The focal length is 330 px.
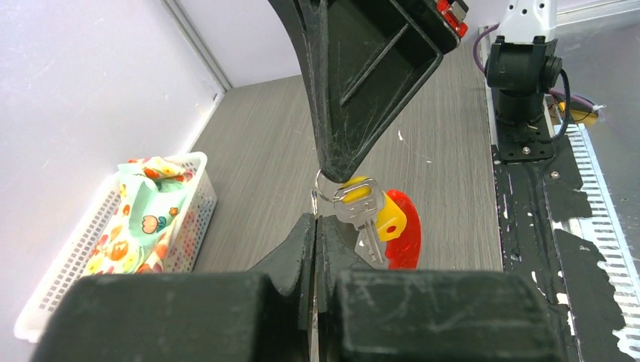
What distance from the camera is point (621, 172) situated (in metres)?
0.43

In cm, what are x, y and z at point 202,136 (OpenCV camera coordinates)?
(-31.8, -12.6, 88.4)

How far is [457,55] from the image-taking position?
0.71 meters

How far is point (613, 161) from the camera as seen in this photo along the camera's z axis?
440 mm

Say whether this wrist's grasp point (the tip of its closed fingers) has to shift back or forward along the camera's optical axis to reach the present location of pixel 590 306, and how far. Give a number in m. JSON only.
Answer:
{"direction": "forward", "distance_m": 0.200}

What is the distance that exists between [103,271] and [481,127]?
72.2cm

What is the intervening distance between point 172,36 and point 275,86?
0.30m

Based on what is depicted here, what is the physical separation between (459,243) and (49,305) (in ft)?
2.21

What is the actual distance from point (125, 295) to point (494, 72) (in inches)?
20.89

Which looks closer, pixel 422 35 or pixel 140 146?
pixel 422 35

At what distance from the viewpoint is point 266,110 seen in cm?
85.1

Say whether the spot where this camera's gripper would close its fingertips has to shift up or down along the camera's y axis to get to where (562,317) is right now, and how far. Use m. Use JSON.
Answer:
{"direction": "down", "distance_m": 0.130}

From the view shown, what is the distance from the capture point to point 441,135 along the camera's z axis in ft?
1.92

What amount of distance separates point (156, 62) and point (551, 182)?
2.872 ft

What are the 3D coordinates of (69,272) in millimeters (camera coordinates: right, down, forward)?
(-457, 164, 590)

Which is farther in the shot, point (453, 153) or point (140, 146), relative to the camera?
point (140, 146)

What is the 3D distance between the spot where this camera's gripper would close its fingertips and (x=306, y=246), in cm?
4.6

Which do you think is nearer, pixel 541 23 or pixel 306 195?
pixel 541 23

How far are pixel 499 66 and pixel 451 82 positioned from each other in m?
0.22

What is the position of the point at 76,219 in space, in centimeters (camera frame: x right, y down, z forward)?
(-48.0, 7.1, 63.7)

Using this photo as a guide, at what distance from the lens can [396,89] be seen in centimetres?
16.2

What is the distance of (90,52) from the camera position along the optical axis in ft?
2.20

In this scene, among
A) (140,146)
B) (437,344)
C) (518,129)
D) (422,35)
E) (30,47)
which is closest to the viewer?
(437,344)

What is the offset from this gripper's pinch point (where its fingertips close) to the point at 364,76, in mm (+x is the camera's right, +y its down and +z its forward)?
(23, -67, 2)

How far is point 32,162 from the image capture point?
1.890 ft

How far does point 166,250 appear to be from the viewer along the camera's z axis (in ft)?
1.56

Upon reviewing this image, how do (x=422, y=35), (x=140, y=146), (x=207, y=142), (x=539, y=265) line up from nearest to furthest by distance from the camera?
1. (x=422, y=35)
2. (x=539, y=265)
3. (x=140, y=146)
4. (x=207, y=142)
